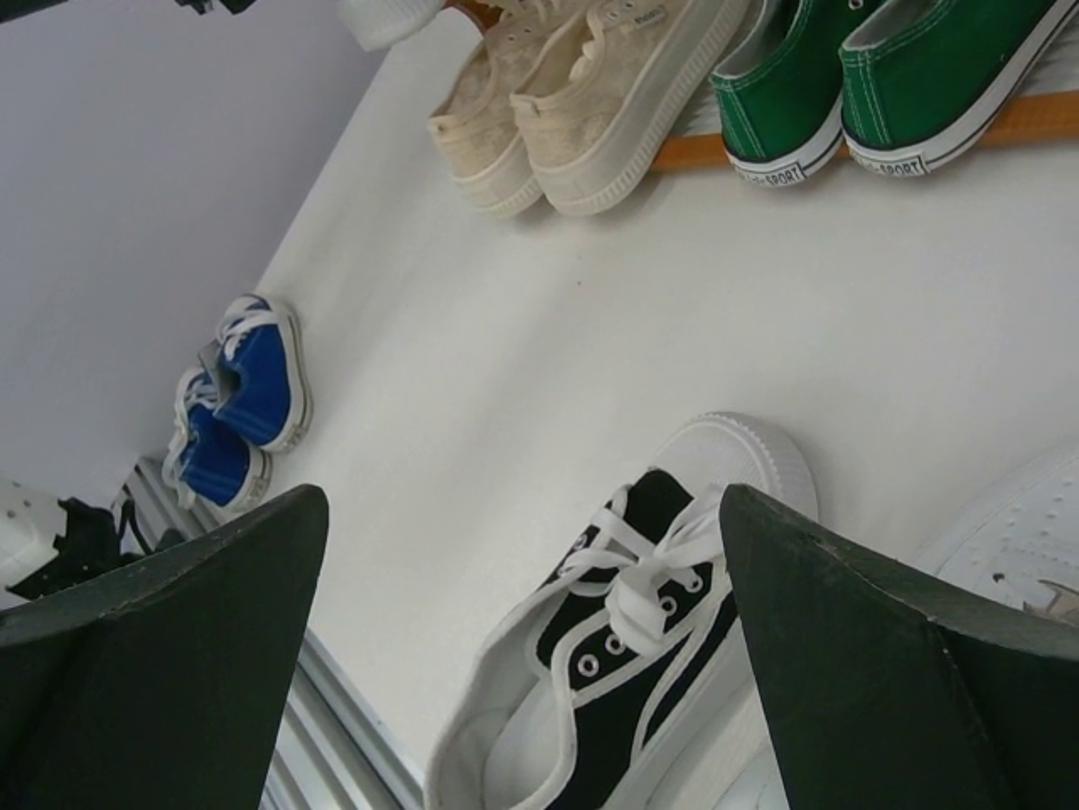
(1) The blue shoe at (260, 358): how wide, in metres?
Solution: 0.08 metres
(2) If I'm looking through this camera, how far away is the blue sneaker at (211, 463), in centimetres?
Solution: 62 centimetres
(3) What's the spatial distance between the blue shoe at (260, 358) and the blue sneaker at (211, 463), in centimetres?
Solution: 11 centimetres
